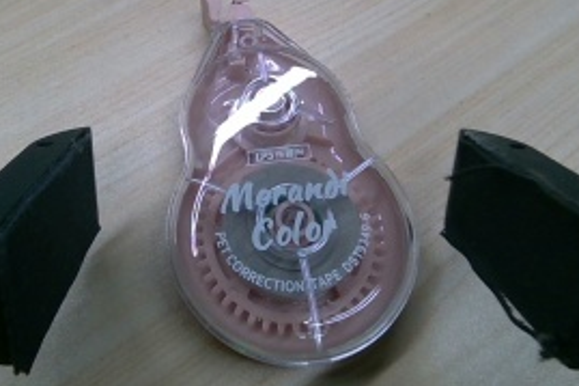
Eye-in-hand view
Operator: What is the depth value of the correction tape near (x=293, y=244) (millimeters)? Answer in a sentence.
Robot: Its depth is about 93 millimetres.
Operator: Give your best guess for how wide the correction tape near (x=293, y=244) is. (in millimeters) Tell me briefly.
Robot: Best guess: 47 millimetres.
